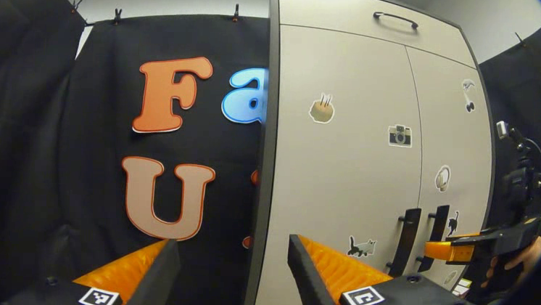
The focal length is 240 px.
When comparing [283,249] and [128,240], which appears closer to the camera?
[283,249]

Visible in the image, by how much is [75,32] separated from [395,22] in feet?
3.531

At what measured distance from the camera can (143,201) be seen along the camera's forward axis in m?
0.679

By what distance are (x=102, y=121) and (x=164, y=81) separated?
283 mm

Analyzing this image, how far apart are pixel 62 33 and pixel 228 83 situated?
697 millimetres

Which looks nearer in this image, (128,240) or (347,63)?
(347,63)

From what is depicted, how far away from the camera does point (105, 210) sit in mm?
660

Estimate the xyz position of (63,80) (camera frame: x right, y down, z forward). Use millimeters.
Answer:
(-726, -279, 538)

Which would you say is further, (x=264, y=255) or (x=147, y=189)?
(x=147, y=189)

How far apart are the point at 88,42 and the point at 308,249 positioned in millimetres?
1081

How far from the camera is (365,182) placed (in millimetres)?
330

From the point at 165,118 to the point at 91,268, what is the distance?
741 millimetres

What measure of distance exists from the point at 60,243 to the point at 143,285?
2.718 ft

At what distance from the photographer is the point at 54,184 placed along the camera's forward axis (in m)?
0.509

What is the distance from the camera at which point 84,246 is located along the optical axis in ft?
1.922

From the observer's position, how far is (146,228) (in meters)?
0.687

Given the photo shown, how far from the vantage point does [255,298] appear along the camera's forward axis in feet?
0.993

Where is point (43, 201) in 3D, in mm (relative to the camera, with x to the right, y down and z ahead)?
(-699, 205, 450)

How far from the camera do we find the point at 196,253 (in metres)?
0.702

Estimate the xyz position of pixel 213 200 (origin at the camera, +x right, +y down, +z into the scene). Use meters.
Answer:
(-0.177, 0.177, 0.709)

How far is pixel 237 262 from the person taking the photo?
71.9cm
